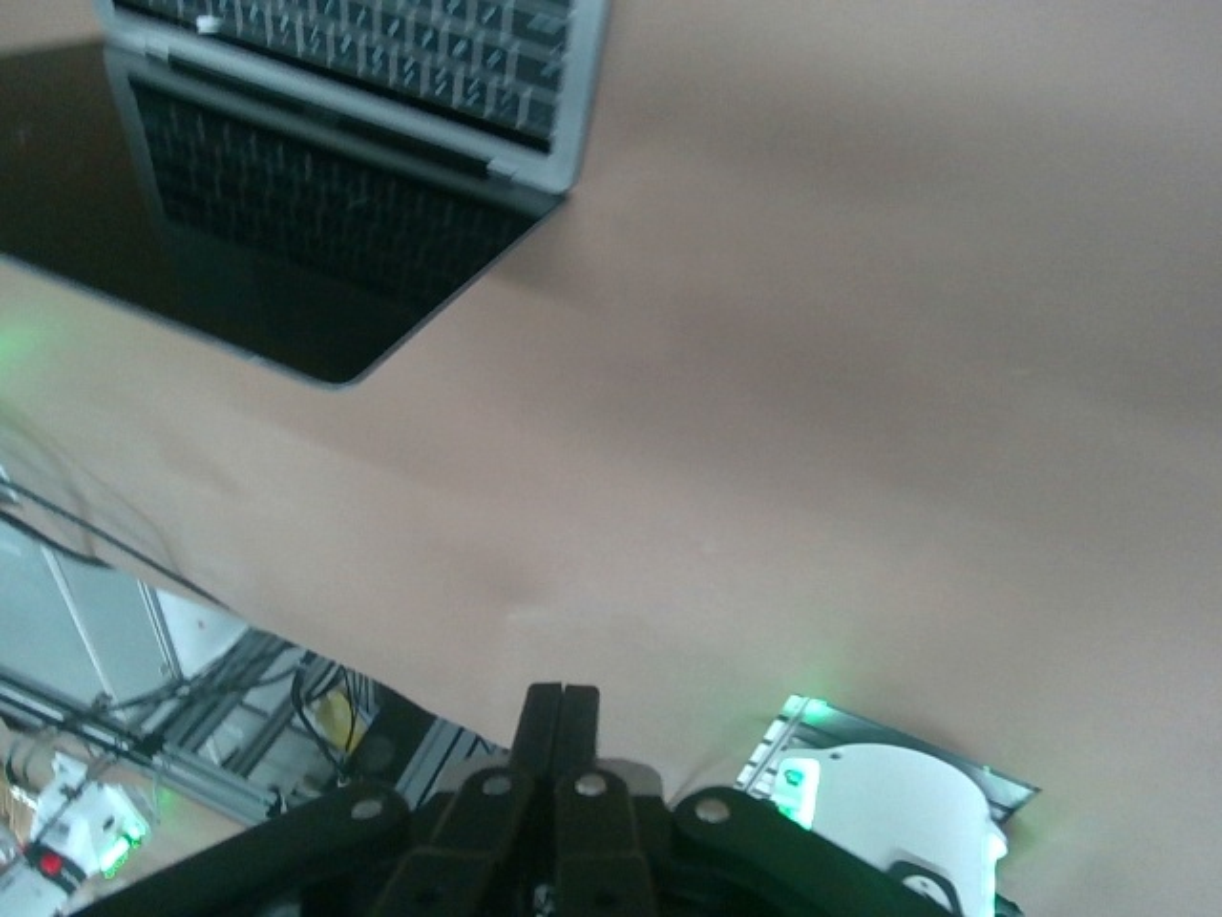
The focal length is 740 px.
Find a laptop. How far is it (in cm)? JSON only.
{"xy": [340, 157], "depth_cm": 38.8}
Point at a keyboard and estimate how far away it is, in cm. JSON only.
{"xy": [482, 62], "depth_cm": 37.1}
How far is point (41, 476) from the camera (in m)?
0.77
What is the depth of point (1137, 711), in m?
0.49
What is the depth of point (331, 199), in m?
0.35
